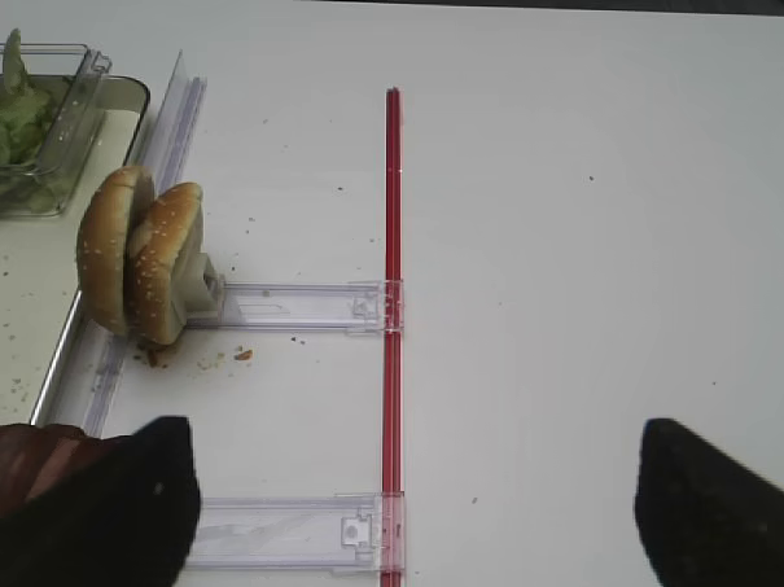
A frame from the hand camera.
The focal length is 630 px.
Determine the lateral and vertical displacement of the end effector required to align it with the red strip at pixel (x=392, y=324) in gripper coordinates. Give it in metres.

To line the gripper up with the red strip at pixel (x=392, y=324) in its own frame, it should move 0.015 m to the left and 0.093 m down.

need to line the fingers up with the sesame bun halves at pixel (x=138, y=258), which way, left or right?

I'd say left.

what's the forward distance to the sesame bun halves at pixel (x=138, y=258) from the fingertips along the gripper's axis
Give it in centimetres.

20.8 cm in the pointing direction.

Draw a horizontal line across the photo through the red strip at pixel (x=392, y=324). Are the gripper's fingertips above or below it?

In the photo, the gripper's fingertips are below the red strip at pixel (x=392, y=324).

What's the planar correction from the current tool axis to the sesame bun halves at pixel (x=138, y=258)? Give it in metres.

It's 0.140 m to the left and 0.029 m down.

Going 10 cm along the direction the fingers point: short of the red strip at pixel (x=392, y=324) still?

Yes.

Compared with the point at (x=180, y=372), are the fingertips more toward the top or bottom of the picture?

The fingertips are nearer the bottom of the picture than the point at (x=180, y=372).

